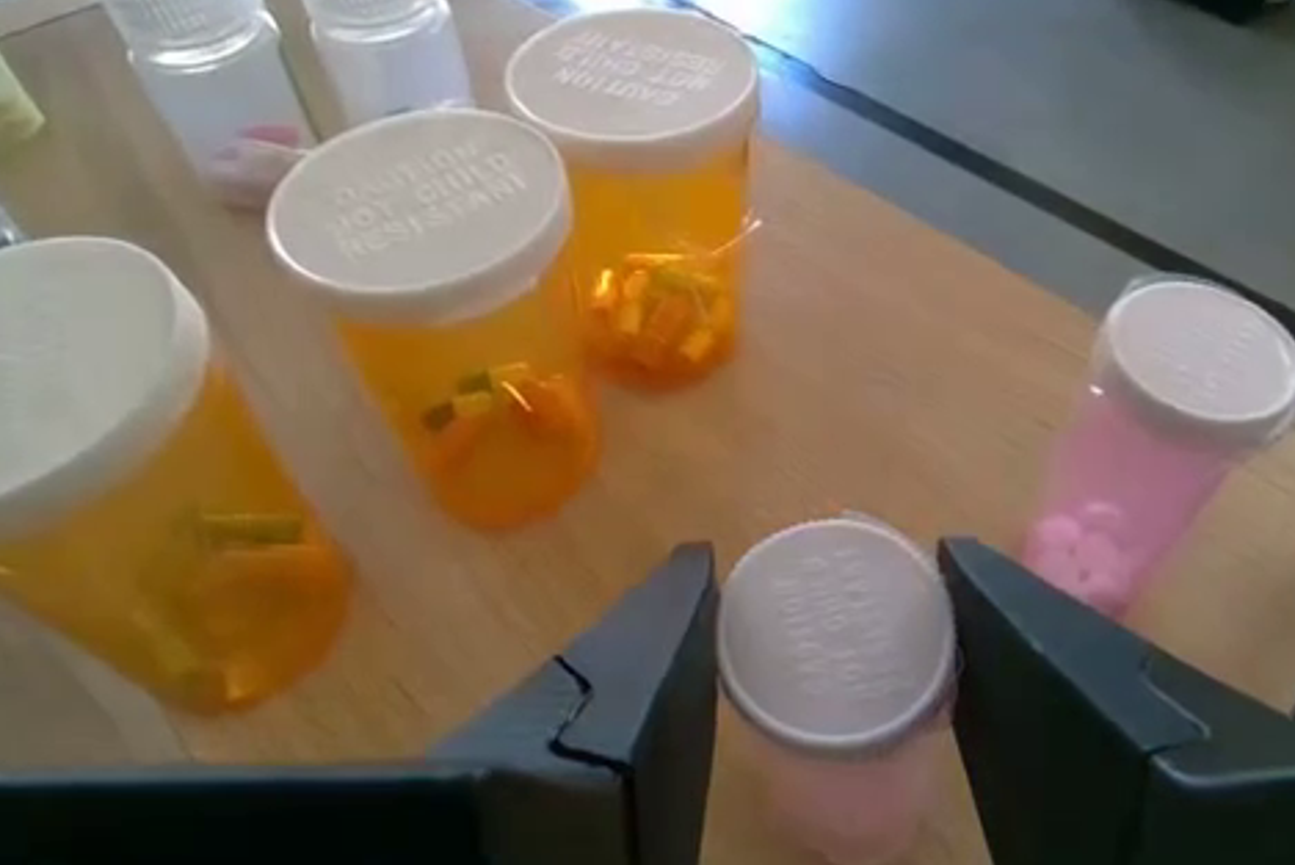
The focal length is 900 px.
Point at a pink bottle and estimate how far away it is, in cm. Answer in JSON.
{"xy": [835, 631], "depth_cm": 9.4}
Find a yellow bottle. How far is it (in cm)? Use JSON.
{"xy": [633, 81], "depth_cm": 15.7}
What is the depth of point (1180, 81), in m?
2.11
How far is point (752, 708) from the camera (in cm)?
9.0
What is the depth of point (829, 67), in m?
2.15
